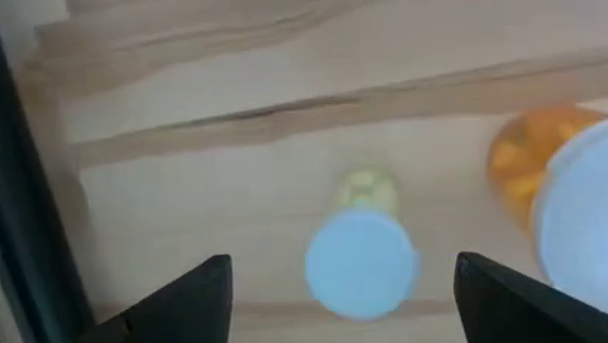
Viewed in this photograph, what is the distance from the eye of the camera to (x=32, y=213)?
0.171m

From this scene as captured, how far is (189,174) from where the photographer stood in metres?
0.174

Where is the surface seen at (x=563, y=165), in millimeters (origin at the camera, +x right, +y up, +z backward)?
(53, 1, -95)

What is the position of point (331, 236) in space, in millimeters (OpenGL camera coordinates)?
(6, -15, -107)

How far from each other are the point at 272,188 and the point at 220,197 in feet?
0.067

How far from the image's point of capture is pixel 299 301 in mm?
179

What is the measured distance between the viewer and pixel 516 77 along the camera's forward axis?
15.0 cm

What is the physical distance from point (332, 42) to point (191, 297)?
103 millimetres

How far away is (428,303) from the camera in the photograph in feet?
0.563

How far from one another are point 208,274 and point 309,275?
0.090 feet

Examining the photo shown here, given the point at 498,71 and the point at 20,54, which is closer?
the point at 498,71

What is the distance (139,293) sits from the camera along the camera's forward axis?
0.190m

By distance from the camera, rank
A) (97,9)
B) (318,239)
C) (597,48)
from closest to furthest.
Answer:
(318,239)
(597,48)
(97,9)

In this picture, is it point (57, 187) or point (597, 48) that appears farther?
point (57, 187)

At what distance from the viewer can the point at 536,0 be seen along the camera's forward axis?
14.4cm

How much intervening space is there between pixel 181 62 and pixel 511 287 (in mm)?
129

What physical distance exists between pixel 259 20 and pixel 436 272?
0.108 meters

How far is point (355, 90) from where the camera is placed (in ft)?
0.520

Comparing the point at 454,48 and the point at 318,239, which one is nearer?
the point at 318,239

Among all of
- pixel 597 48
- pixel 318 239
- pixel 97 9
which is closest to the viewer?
pixel 318 239

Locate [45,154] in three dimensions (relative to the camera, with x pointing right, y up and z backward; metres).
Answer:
(-0.101, 0.007, -0.181)

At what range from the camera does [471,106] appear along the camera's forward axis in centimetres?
15.4

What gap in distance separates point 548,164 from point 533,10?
68 mm
